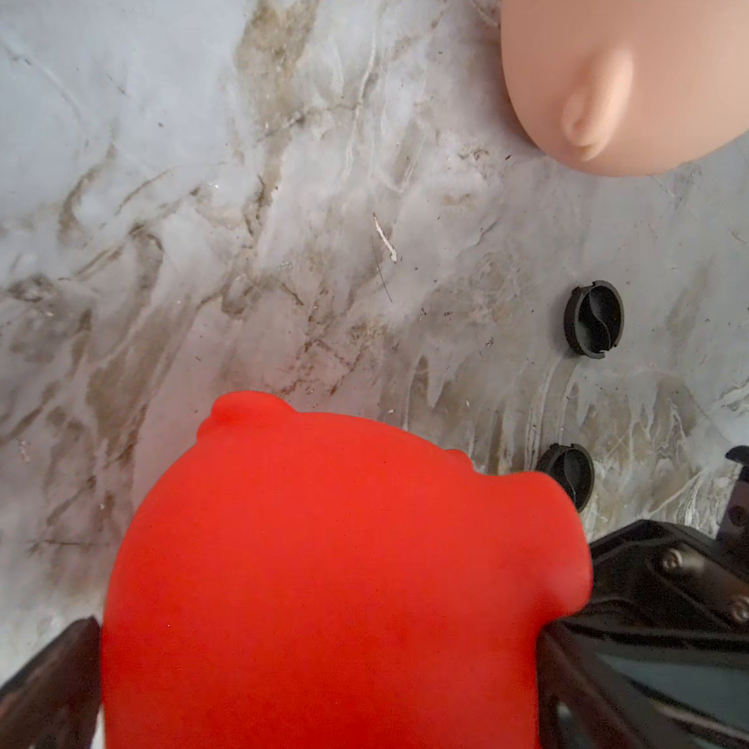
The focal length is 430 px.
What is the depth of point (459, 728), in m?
0.07
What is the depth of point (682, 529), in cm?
13.7
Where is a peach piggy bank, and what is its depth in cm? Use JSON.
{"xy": [643, 77], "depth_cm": 13.0}
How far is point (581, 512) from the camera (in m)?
0.23
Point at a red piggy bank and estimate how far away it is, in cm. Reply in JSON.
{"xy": [339, 582], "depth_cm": 7.7}
